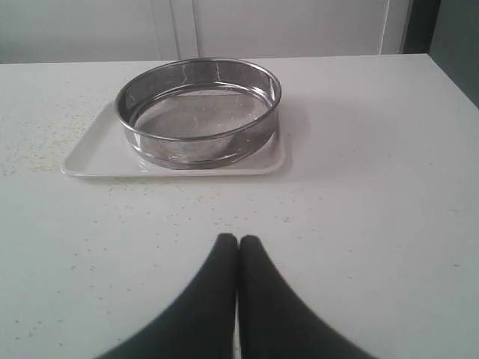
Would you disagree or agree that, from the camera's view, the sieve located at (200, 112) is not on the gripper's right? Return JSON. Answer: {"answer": "agree"}
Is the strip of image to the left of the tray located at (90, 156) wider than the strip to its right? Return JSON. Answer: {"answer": "no"}
